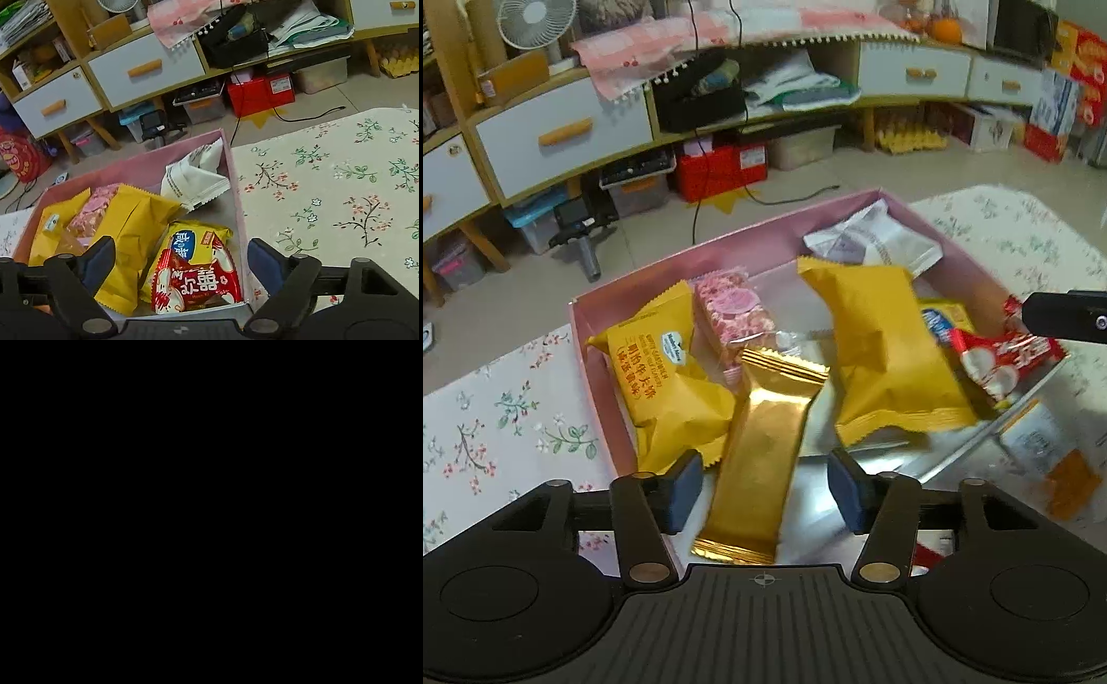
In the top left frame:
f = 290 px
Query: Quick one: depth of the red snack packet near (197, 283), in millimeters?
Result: 166 mm
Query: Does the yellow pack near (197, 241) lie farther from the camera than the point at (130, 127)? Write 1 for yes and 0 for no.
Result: 0
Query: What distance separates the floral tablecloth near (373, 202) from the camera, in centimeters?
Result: 22.4 cm
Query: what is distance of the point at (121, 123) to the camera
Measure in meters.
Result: 1.057 m
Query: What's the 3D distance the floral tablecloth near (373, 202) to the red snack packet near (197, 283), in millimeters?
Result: 170 mm
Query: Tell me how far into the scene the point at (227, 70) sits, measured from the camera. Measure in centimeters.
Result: 91.6 cm
